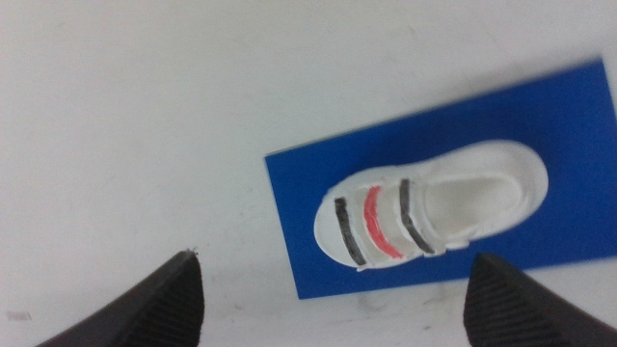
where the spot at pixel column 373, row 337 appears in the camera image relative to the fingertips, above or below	below
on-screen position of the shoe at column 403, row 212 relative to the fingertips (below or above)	above
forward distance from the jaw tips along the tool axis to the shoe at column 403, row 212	0.10 m
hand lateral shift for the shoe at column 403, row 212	0.04 m right
